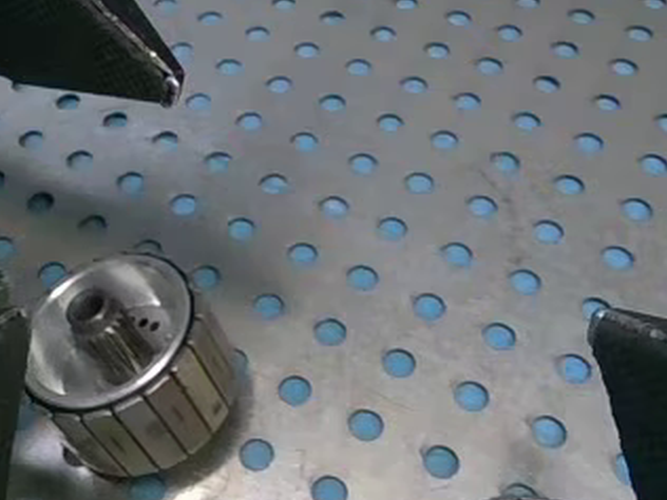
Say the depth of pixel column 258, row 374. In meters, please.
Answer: ~0.161 meters
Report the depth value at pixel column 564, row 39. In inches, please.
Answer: ~8.8 inches
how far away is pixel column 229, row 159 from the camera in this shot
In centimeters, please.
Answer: ~19.6 centimeters
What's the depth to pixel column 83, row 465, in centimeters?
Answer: ~14.7 centimeters
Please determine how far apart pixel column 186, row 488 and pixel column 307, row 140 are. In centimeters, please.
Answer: ~9.0 centimeters
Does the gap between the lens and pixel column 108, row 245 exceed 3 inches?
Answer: yes
